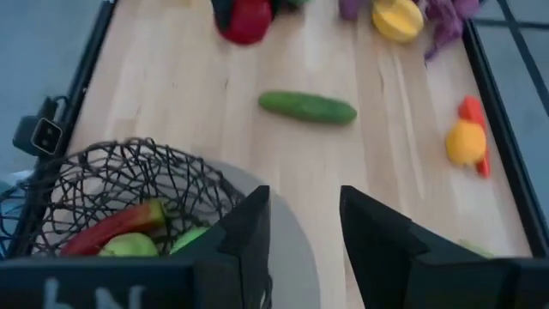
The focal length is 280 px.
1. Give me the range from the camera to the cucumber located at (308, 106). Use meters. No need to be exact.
0.45 meters
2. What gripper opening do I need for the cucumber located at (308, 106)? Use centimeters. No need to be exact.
5 centimeters
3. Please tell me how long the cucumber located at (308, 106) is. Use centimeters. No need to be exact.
17 centimeters
